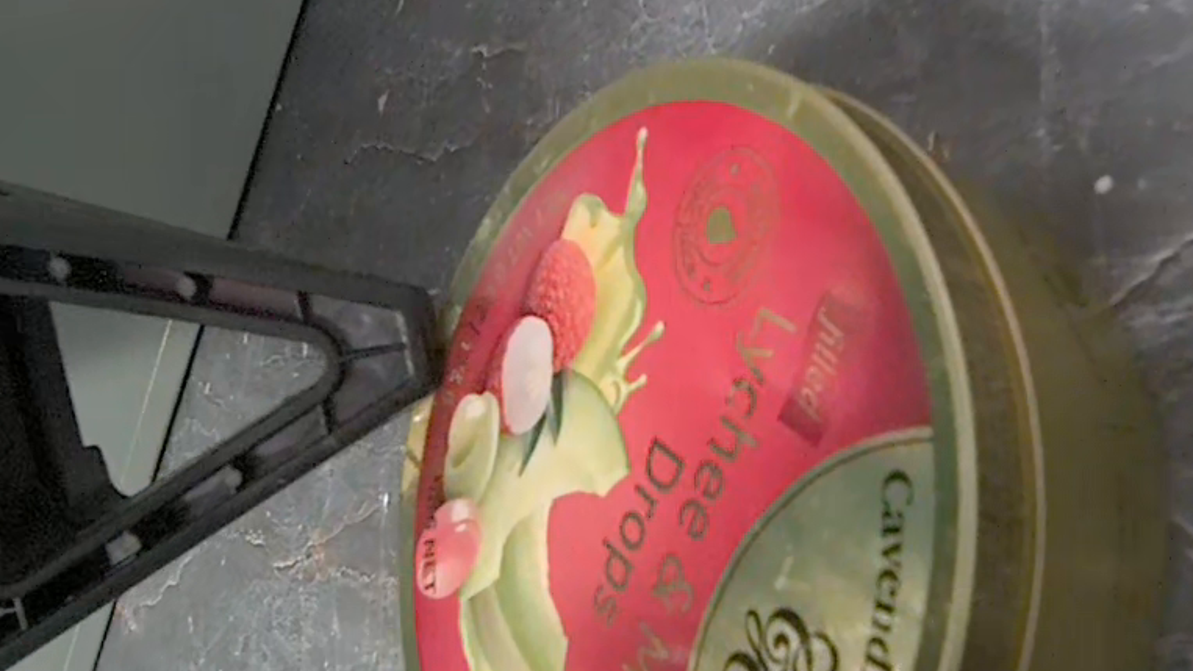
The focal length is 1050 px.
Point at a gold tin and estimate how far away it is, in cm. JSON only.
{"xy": [782, 631], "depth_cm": 10.0}
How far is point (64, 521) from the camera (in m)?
0.15
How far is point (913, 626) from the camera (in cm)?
8.9
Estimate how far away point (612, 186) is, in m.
0.13
